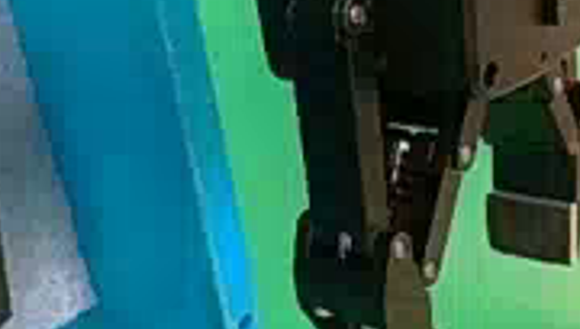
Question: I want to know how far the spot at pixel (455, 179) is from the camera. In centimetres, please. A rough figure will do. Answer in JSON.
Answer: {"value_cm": 17}

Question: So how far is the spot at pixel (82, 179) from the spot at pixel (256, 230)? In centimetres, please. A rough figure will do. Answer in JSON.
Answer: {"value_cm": 16}

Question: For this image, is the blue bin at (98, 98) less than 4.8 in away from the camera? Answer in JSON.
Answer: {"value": false}

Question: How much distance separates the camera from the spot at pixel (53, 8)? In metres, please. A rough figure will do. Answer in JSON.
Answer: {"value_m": 0.28}

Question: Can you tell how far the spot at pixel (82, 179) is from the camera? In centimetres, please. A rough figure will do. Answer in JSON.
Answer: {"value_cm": 31}

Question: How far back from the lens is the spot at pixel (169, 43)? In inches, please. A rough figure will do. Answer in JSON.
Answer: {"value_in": 10}

